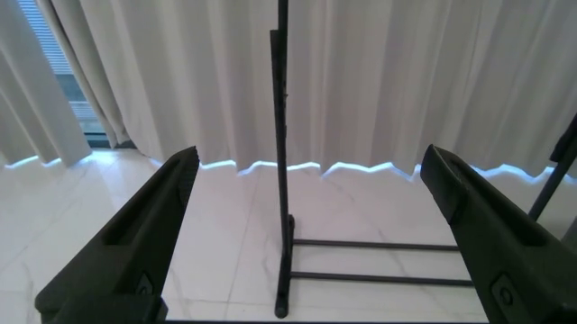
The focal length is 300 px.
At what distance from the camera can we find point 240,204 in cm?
128.0

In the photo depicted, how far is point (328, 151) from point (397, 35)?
0.575m

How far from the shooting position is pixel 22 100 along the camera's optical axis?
136.9 cm

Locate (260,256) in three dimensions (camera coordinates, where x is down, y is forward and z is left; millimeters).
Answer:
(329, 1046, 98)

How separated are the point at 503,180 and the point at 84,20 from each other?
2049mm

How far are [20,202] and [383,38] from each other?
172.1 cm

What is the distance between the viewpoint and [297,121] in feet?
4.539

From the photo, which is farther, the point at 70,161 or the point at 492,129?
the point at 70,161

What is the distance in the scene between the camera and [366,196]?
51.72 inches

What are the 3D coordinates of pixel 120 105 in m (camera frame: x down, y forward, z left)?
(-0.296, 1.455, 0.840)

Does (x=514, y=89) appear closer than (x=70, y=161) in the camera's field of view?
Yes

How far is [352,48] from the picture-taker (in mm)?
1191

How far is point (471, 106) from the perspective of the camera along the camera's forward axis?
1.261m

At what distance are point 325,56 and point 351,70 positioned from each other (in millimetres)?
136

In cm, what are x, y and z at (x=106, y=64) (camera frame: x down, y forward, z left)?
(-46.3, 133.0, 83.3)

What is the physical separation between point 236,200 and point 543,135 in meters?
1.419

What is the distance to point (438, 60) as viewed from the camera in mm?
1169

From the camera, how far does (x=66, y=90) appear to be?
1.478 meters

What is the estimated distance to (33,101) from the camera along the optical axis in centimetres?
133.4

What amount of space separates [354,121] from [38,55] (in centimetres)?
148.0

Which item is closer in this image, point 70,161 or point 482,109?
point 482,109
